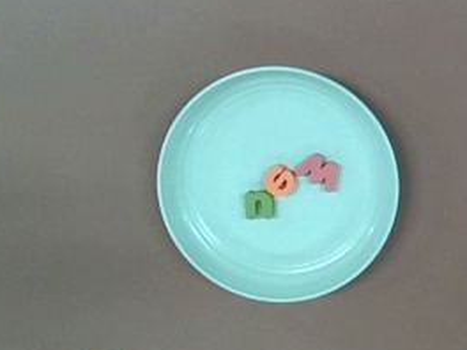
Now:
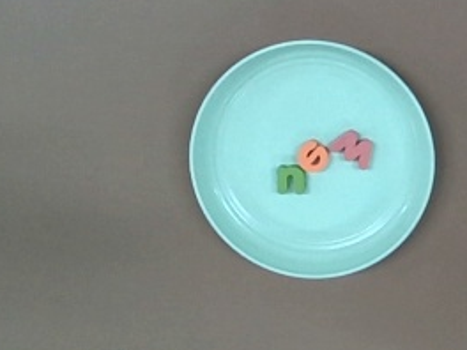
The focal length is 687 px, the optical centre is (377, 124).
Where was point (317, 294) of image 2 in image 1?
[291, 318]
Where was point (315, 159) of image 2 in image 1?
[282, 184]
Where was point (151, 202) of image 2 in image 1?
[122, 233]
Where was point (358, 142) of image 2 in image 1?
[323, 165]
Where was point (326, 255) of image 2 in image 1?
[297, 278]
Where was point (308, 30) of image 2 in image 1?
[270, 57]
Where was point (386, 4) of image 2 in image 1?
[345, 28]
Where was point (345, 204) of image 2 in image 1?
[314, 226]
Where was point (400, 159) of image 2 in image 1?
[366, 180]
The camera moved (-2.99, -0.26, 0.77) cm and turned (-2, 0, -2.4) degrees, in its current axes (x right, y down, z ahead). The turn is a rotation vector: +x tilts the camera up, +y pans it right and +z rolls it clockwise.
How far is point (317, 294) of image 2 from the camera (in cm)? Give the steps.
Match in image 1: (291, 318)
Lens distortion: small
Without the rotation = (291, 318) rotated by (2, 0, 2.4) degrees = (284, 289)
Parallax in x = 284 − 317 = -33 px
Pixels from centre = 284 − 377 = -93 px
Depth = (focal length × move right − pixels from centre × move ahead) ÷ parallax = (687 × (-2.99) − (-93) × 0.77) ÷ (-33) = (-2054.13 − (-71.61)) ÷ (-33) = -1982.52 ÷ (-33) = 60.1 cm
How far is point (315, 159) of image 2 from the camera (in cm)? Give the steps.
Match in image 1: (282, 184)
Lens distortion: small
Without the rotation = (282, 184) rotated by (2, 0, 2.4) degrees = (280, 156)
Parallax in x = 280 − 315 = -35 px
Pixels from centre = 280 − 377 = -97 px
Depth = (focal length × move right − pixels from centre × move ahead) ÷ parallax = (687 × (-2.99) − (-97) × 0.77) ÷ (-35) = (-2054.13 − (-74.69)) ÷ (-35) = -1979.44 ÷ (-35) = 56.6 cm
